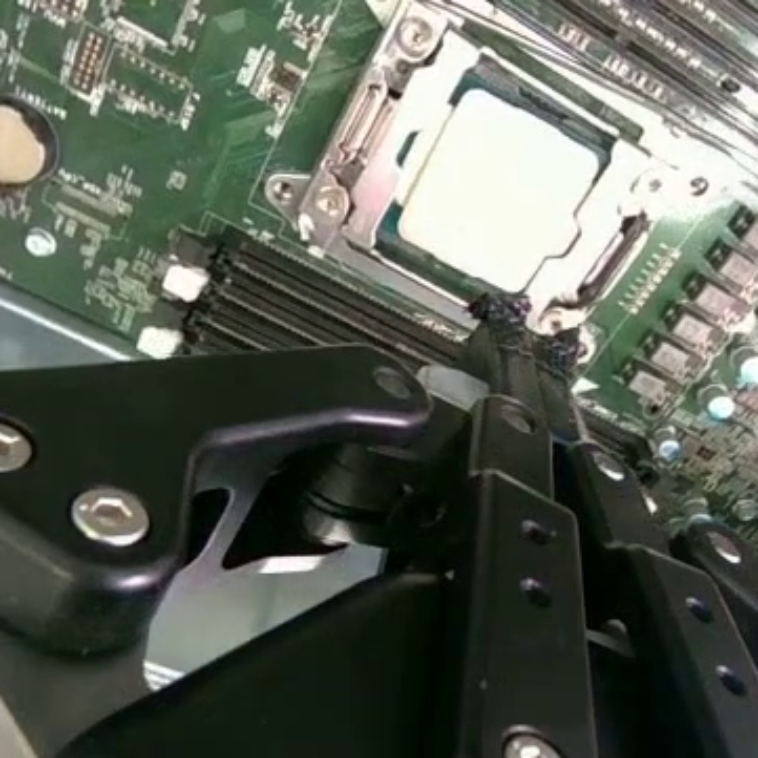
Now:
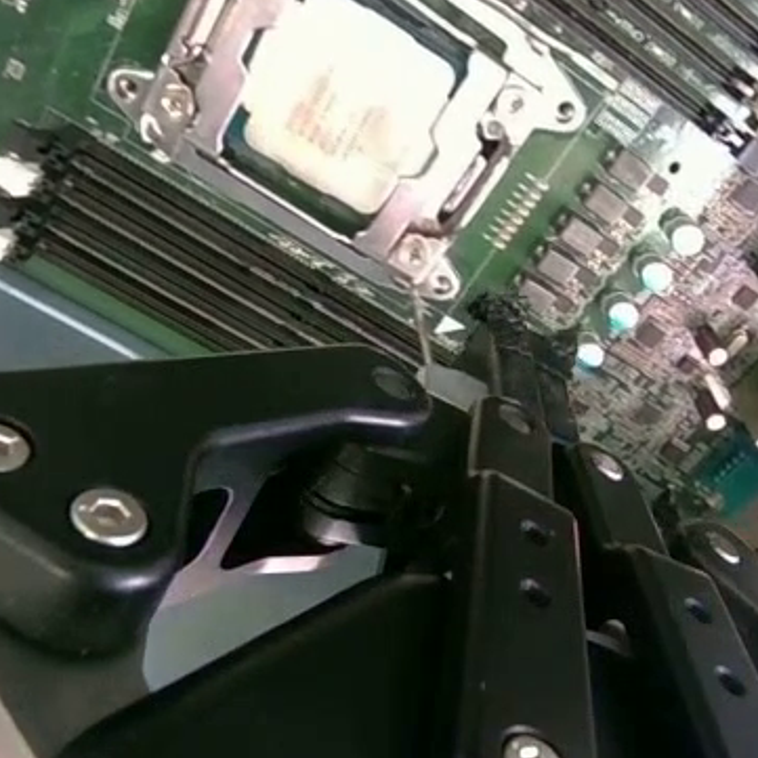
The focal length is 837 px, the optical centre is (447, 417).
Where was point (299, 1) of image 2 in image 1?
[451, 105]
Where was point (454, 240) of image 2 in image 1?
[593, 310]
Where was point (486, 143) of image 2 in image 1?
[624, 220]
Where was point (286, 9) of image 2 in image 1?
[439, 113]
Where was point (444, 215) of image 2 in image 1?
[583, 287]
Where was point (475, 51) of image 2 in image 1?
[618, 139]
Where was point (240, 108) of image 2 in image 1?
[393, 203]
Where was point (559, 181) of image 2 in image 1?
[690, 248]
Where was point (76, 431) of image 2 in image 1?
on the gripper
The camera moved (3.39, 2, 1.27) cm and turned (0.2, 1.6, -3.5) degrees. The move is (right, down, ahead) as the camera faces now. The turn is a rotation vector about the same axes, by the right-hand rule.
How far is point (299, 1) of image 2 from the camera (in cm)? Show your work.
Same point in image 1: (451, 105)
Lens distortion: small
Without the rotation = (451, 105) rotated by (-0.2, -1.6, 3.5) degrees = (447, 108)
Shift in x = 447 - 299 = 148 px
Pixels from centre = 447 - 447 = 0 px
Depth = (focal length * move right - pixels from centre * move ahead) / shift = (837 * 3.39 - 0 * 1.27) / 148 = (2837.43 - 0) / 148 = 2837.43 / 148 = 19.2 cm
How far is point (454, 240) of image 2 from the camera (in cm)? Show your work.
Same point in image 1: (593, 310)
Lens distortion: small
Without the rotation = (593, 310) rotated by (-0.2, -1.6, 3.5) degrees = (575, 322)
Shift in x = 575 - 454 = 121 px
Pixels from centre = 575 - 447 = 128 px
Depth = (focal length * move right - pixels from centre * move ahead) / shift = (837 * 3.39 - 128 * 1.27) / 121 = (2837.43 - 162.56) / 121 = 2674.87 / 121 = 22.1 cm
